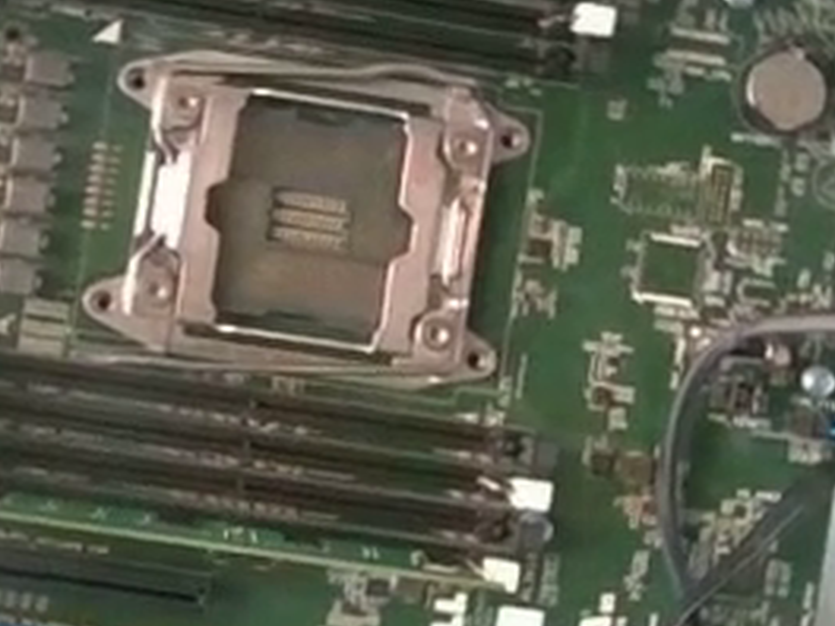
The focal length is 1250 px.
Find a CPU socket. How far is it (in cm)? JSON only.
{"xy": [308, 216], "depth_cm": 31.3}
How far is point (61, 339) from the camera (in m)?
0.313
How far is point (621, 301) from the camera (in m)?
0.317
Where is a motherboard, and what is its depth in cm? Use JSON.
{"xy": [219, 235], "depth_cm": 31.1}
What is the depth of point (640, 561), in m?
0.317
